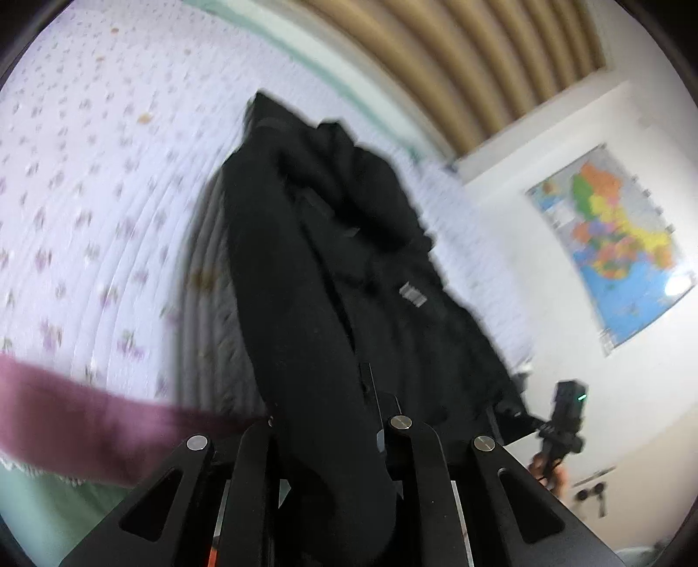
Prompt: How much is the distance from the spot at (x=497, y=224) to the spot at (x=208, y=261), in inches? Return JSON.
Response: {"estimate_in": 55.9}

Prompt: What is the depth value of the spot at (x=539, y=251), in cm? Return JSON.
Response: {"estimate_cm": 104.2}

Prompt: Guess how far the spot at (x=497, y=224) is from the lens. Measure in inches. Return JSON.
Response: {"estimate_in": 48.1}

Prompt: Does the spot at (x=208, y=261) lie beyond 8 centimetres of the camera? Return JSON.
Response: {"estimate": true}

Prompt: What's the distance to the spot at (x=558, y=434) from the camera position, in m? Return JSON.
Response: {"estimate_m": 0.285}

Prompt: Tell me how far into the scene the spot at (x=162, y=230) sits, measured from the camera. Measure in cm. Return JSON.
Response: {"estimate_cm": 16.9}

